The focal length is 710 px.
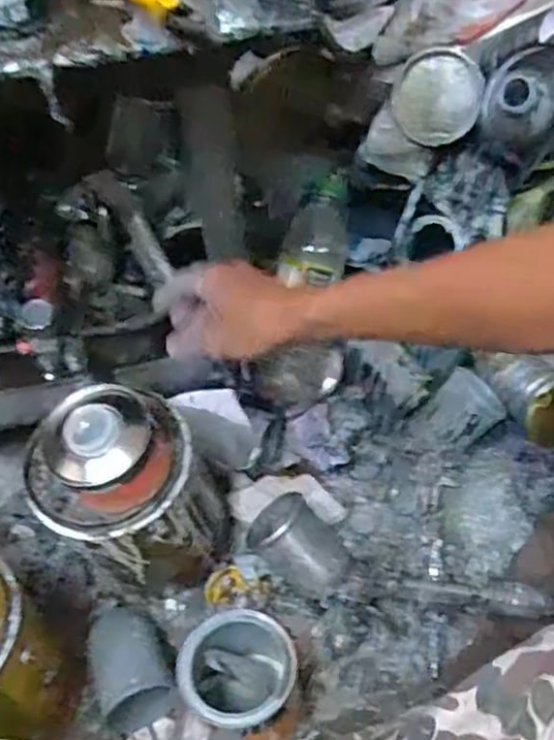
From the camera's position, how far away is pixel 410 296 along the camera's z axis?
0.476 m

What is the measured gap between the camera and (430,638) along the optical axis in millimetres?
748

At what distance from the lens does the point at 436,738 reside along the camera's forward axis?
0.509 meters

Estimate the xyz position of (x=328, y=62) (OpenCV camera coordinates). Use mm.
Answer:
(58, -330, 809)

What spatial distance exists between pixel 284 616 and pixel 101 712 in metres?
0.221

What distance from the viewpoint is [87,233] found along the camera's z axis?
828 millimetres

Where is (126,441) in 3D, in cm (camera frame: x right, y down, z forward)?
(-13.5, 6.7, 64.2)

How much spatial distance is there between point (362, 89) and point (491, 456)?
465 mm

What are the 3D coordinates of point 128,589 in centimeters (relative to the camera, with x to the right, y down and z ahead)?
(-17.5, 26.1, 82.5)

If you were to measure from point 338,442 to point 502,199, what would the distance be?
1.089 ft

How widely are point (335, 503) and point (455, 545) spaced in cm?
15.2

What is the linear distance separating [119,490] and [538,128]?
20.29 inches

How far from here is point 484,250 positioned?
0.451m

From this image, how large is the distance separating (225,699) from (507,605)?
30.5 cm

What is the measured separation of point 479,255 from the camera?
0.451m

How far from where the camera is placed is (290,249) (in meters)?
0.799

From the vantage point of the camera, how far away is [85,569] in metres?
0.850

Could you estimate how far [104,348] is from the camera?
84.0 cm
